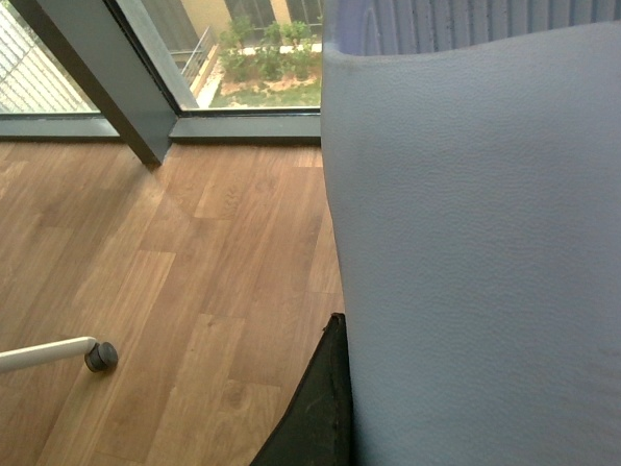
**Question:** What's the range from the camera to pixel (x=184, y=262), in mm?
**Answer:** Pixel (x=184, y=262) is at a depth of 872 mm.

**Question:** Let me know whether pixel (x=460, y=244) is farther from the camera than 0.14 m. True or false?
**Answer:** False.

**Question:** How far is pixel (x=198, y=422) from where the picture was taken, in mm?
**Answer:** Pixel (x=198, y=422) sits 675 mm from the camera.

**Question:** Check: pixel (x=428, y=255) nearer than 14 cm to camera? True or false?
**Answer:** True.

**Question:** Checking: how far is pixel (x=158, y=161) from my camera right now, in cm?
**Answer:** The camera is separated from pixel (x=158, y=161) by 107.8 cm.

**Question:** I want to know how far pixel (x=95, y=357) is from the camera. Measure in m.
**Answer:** Along the camera's viewing axis, pixel (x=95, y=357) is 0.759 m out.

